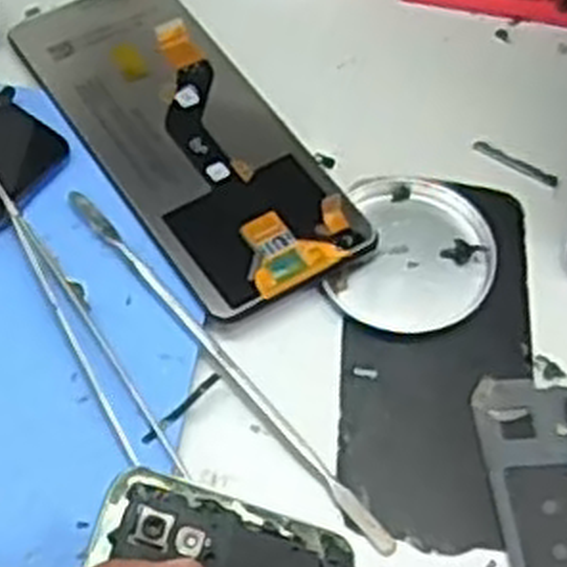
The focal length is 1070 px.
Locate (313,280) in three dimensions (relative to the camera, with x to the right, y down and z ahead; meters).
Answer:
(0.010, -0.001, 0.390)

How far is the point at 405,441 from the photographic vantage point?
37.4 cm

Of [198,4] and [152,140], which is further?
[198,4]

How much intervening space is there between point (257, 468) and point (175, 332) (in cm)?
5.6

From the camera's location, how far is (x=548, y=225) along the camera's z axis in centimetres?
42.7

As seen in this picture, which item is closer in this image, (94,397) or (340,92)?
(94,397)

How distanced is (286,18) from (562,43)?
4.68 inches

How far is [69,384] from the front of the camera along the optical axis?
36.1 cm

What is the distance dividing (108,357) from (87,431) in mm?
28

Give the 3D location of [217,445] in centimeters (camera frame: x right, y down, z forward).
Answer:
(-2.3, 5.6, 36.4)

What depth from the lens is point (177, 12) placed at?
1.489 feet

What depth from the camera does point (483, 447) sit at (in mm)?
375

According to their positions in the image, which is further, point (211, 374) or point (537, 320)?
point (537, 320)

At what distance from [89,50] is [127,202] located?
3.10 inches

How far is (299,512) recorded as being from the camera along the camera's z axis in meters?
0.35

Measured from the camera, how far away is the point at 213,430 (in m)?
0.37

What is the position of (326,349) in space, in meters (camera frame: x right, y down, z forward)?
(0.015, 0.024, 0.387)

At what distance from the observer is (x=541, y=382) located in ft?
1.29

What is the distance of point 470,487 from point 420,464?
0.02 m

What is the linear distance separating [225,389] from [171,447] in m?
0.03

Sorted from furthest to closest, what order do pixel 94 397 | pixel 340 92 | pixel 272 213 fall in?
pixel 340 92
pixel 272 213
pixel 94 397

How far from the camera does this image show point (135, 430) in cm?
35.3

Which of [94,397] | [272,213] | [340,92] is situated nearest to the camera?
[94,397]
